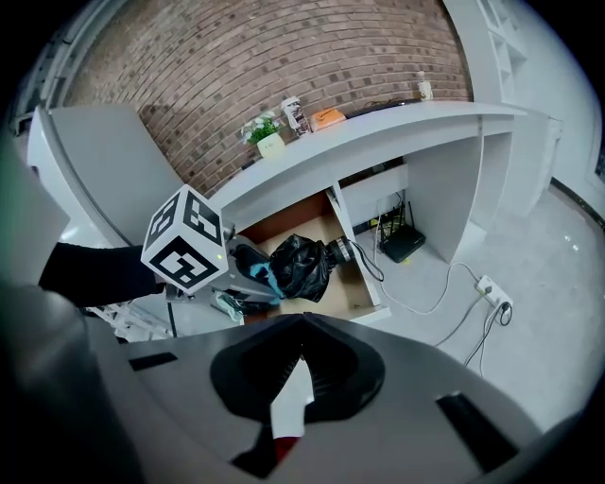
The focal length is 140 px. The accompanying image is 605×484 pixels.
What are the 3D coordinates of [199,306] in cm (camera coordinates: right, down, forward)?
(-42.7, 26.5, 48.1)

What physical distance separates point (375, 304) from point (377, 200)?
815 millimetres

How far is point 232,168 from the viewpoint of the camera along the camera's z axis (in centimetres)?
67.7

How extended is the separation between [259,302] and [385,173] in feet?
2.610

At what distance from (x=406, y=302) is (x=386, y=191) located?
593mm

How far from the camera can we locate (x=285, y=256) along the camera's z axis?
20.9cm

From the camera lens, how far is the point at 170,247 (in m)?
0.090

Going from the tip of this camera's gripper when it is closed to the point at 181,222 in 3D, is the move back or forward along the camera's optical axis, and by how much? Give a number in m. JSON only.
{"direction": "back", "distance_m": 0.019}

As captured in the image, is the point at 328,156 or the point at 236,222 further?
the point at 236,222

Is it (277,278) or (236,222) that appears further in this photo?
(236,222)

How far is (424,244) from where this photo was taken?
2.362 ft

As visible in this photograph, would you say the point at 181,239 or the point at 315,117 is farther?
the point at 315,117

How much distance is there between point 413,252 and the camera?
2.386ft

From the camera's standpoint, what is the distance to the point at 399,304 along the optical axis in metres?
0.597

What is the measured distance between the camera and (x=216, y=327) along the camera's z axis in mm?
600

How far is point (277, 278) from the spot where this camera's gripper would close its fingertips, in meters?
0.107

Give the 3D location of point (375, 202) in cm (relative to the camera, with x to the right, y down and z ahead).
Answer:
(46.1, -25.4, 85.1)

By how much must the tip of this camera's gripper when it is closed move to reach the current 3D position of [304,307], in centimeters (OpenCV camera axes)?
(0.8, 8.5, 18.0)

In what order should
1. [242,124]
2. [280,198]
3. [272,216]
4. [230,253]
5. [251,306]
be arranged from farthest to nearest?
[242,124] → [272,216] → [280,198] → [251,306] → [230,253]

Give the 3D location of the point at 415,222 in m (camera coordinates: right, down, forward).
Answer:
(0.698, -0.123, 0.765)

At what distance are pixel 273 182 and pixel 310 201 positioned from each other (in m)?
0.132

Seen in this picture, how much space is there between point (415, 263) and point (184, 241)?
37.02 inches

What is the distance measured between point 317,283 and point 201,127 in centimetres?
88.7

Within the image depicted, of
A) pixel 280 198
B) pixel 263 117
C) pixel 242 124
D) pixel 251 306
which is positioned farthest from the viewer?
pixel 242 124

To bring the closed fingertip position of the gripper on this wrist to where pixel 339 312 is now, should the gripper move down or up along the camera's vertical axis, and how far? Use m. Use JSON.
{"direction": "down", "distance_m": 0.082}

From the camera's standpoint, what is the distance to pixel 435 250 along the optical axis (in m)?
0.661

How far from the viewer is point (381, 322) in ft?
1.896
